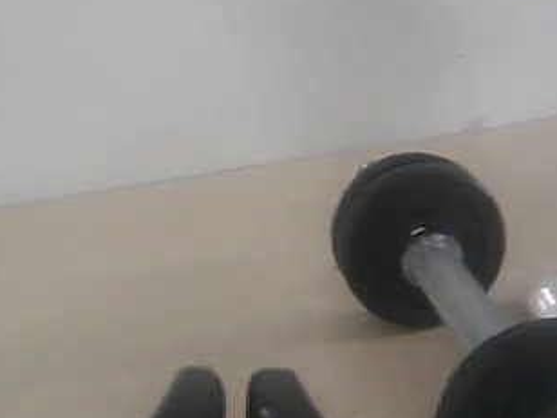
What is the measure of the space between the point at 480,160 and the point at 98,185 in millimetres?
302

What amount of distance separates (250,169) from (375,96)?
0.381 feet

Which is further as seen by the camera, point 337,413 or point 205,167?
point 205,167

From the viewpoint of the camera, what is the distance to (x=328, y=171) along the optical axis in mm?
710

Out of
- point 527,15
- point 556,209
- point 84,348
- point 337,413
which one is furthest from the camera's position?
point 527,15

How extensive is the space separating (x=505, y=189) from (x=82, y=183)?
0.323 meters

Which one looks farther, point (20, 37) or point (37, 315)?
point (20, 37)

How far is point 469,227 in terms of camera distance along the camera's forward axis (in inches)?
18.86

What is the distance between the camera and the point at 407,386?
0.457 m

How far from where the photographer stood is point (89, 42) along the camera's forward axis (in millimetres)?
643

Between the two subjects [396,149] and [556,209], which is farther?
[396,149]

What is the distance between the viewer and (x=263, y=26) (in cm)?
66.8

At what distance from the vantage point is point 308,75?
697 mm

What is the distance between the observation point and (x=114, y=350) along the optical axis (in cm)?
50.7

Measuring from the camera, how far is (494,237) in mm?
483

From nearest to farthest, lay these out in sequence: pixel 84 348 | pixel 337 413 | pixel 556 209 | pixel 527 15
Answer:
1. pixel 337 413
2. pixel 84 348
3. pixel 556 209
4. pixel 527 15

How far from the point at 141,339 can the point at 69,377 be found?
0.048m

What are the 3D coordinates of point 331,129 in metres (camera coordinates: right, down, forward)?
(0.043, -0.065, 0.726)

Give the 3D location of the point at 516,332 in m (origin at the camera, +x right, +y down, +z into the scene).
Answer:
(0.089, 0.046, 0.336)

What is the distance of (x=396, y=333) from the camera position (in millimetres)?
501

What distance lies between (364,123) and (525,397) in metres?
0.423

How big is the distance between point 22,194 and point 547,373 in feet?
1.556

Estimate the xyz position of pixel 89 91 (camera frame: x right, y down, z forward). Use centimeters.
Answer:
(-14.1, -8.8, 66.2)
